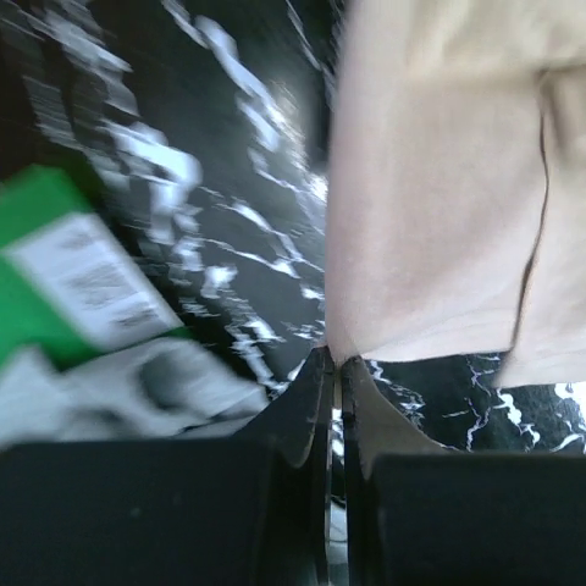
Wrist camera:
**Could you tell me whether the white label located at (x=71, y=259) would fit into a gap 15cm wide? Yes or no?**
yes

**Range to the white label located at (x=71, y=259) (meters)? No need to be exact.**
0.23m

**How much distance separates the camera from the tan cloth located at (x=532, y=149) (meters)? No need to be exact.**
0.20m

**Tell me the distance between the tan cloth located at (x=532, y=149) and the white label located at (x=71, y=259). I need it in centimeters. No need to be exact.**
22cm

